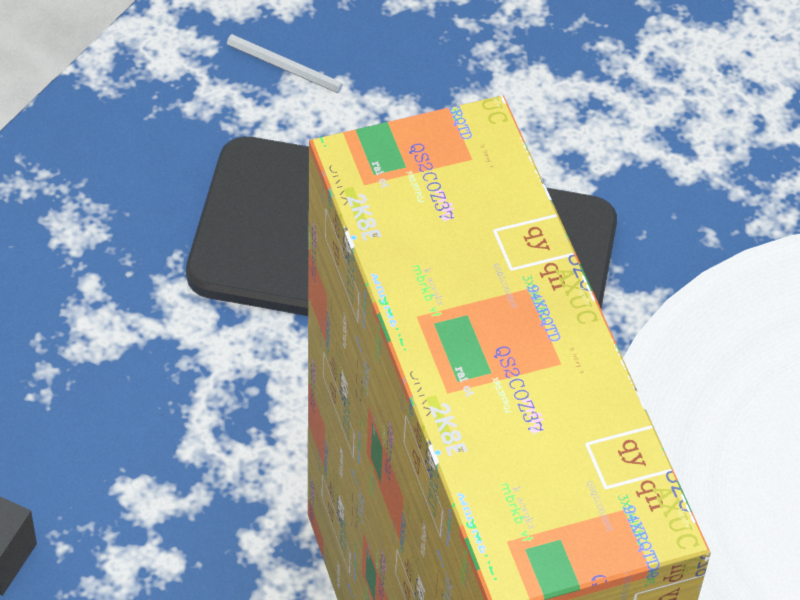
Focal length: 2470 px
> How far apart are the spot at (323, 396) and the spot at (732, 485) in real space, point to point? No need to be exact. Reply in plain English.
A straight line from the spot at (323, 396) to the spot at (732, 485) would be 0.17 metres long.
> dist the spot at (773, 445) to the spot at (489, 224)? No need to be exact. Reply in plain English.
The spot at (489, 224) lies at a distance from the spot at (773, 445) of about 0.23 metres.
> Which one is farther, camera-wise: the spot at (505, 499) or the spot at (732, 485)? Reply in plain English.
Between the spot at (505, 499) and the spot at (732, 485), the one lying at greater depth is the spot at (732, 485).
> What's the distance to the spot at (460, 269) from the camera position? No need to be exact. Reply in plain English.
The distance from the camera to the spot at (460, 269) is 0.63 metres.
